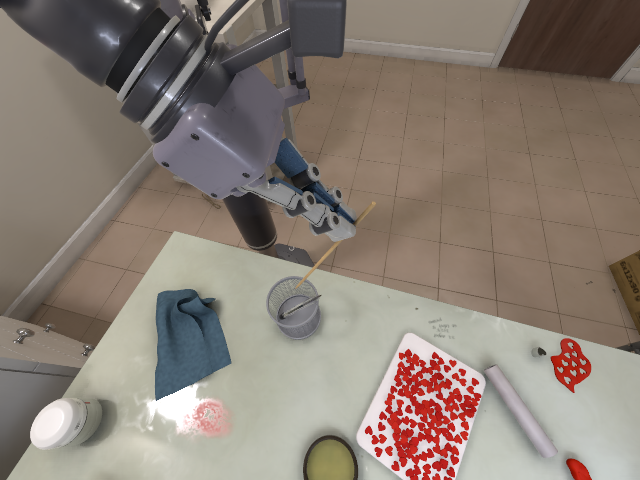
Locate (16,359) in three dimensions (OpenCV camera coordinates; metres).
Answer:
(-0.544, 0.214, 0.493)

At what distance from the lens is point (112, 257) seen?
1456 mm

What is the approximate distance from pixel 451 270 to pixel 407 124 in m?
1.101

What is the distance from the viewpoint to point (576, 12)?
5.981 feet

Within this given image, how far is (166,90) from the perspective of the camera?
13.2cm

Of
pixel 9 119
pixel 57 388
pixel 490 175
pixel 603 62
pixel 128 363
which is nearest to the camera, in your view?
pixel 128 363

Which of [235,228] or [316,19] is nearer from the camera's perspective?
[316,19]

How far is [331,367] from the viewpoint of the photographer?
1.530 feet

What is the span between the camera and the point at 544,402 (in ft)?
1.405

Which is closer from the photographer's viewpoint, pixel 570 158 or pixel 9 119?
pixel 9 119

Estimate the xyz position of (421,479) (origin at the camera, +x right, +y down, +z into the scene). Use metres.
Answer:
(0.141, 0.334, 0.384)

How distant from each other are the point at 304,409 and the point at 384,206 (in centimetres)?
126.5

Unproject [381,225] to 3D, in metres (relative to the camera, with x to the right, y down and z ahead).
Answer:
(0.332, -0.078, 1.487)

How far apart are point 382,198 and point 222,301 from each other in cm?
123.4

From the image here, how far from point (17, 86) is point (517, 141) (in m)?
2.559

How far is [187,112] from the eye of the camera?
0.134 m

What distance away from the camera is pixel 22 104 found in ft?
3.659

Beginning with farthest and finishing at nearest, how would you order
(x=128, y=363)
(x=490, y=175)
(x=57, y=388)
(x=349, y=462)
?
(x=490, y=175) > (x=57, y=388) > (x=128, y=363) > (x=349, y=462)

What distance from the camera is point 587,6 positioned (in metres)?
1.786

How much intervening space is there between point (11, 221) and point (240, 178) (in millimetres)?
1618

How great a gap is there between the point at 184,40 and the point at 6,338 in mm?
917

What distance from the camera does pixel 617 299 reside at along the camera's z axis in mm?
1234

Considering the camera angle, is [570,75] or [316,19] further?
[570,75]
